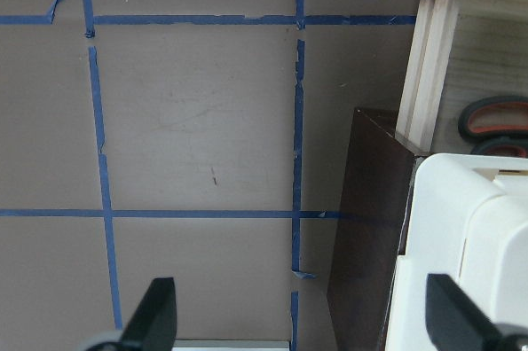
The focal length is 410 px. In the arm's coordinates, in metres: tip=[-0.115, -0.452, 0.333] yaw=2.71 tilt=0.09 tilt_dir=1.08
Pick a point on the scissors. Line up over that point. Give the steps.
Scissors: pixel (507, 124)
Spot straight below the gripper: (279, 131)
Gap right in the picture: about 0.201 m
Gap up in the picture: about 0.025 m
Picture right, in the arm's axes = (cos(yaw), sin(yaw)) = (cos(2.71), sin(2.71)) = (-0.908, 0.418)
Picture up, in the arm's axes = (-sin(yaw), cos(yaw)) = (-0.418, -0.908)
Move = gap right * picture right + gap up * picture up = 0.201 * (-0.908, 0.418) + 0.025 * (-0.418, -0.908) = (-0.193, 0.061) m
Goal = tip + move = (-0.115, -0.452) + (-0.193, 0.061) = (-0.308, -0.391) m
Distance to move = sqrt((-0.193)^2 + 0.061^2) = 0.202 m
Lined up already (within 0.02 m)? 0.202 >= 0.02, so no
